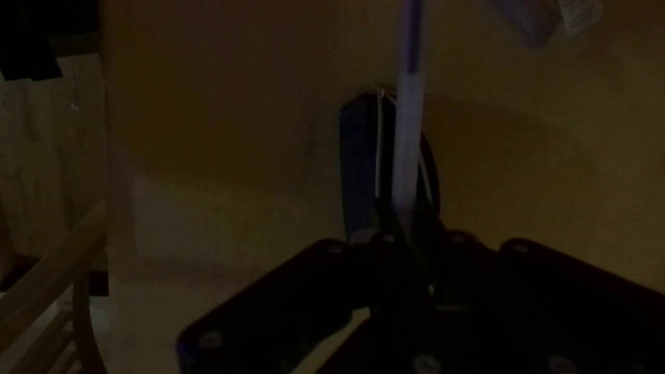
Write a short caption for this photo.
Gripper above a dark pouch on a table
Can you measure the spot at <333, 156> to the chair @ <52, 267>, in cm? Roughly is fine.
48
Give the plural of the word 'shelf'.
Shelves
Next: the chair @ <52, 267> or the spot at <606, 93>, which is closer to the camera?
spot at <606, 93>
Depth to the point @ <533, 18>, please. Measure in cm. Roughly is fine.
30
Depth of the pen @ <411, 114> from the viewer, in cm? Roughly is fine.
16
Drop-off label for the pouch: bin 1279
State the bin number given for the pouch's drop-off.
The pouch goes in bin 1279.
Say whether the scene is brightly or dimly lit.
The scene is dimly lit.
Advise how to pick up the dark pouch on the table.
Grip it gently across its narrow sides and lift it straight up.
